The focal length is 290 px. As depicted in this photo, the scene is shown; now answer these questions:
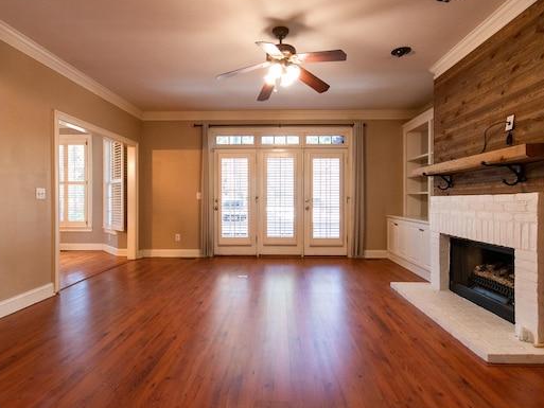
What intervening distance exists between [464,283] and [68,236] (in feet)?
24.1

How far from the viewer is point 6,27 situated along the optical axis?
2734 millimetres

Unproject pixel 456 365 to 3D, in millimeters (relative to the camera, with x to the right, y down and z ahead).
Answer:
(1262, 1103, 2011)

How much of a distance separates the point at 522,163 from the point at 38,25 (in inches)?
174

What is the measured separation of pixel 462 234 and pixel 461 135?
3.47ft

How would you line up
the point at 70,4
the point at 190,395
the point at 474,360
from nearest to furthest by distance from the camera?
the point at 190,395, the point at 474,360, the point at 70,4

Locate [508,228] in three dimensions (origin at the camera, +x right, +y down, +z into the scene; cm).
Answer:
(188, 19, 233)

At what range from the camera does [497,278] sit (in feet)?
9.09

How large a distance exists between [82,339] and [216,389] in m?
1.35

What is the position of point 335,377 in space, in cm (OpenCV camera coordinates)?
(40, 110, 185)

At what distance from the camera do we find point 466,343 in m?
2.26

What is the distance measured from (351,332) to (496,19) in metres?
3.02

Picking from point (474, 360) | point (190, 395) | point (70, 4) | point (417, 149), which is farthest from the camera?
point (417, 149)

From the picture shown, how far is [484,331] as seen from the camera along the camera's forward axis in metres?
2.36

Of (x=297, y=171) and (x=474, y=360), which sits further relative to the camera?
(x=297, y=171)

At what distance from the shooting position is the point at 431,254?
11.7ft

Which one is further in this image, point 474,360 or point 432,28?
point 432,28

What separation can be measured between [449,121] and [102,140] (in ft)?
21.5

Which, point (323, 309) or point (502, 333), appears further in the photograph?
point (323, 309)

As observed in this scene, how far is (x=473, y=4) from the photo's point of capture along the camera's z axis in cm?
246

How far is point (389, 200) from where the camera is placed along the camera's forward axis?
5583 millimetres

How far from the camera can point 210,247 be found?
5594 mm

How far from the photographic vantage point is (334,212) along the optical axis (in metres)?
5.59
